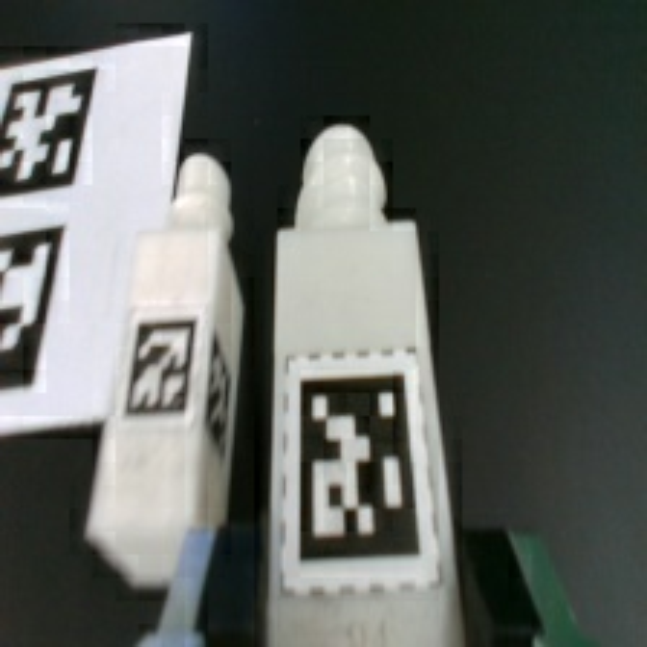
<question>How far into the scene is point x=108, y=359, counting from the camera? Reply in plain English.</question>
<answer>I'd say 0.179 m.</answer>
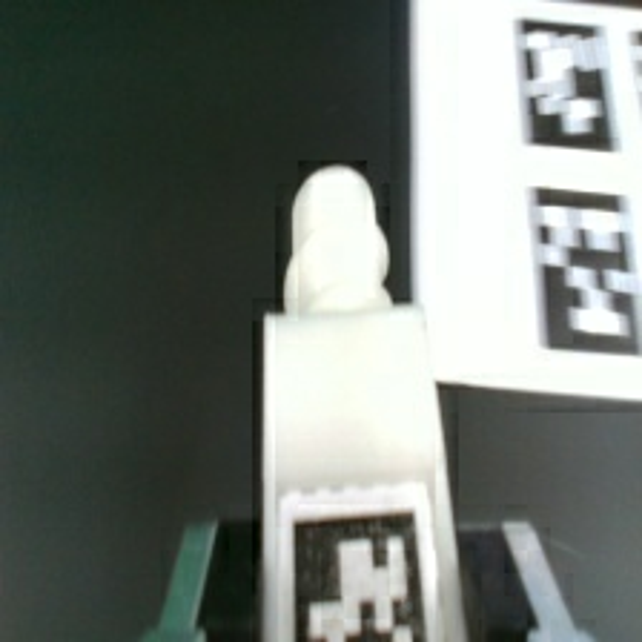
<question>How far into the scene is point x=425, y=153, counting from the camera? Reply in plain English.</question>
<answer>I'd say 0.207 m.</answer>
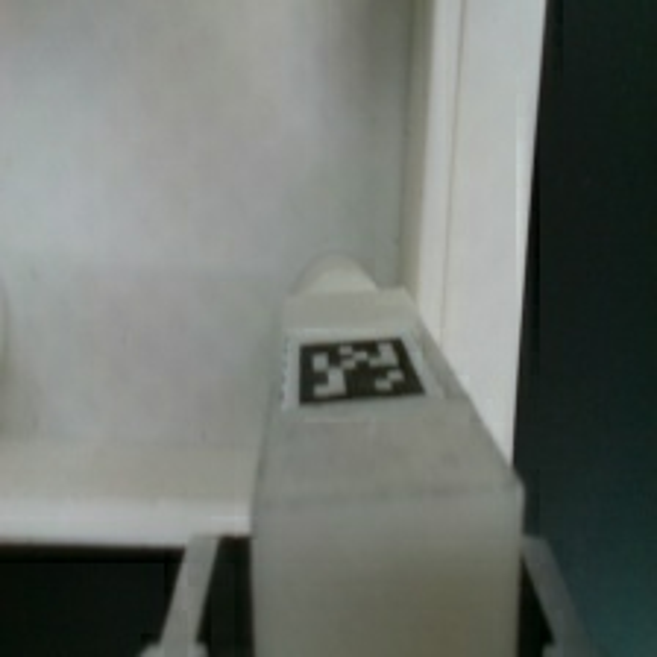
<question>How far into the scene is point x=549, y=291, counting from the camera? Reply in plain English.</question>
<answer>I'd say 0.149 m.</answer>
